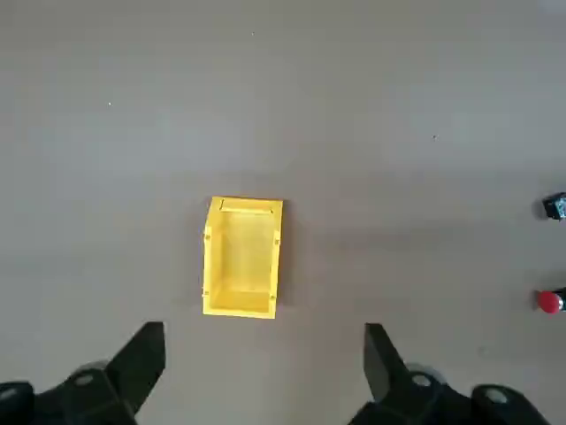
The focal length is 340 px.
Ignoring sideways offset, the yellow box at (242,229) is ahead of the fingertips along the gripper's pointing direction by 430 mm.
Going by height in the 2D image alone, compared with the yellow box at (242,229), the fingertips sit lower.
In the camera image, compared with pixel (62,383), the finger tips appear higher.
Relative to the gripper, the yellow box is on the left.
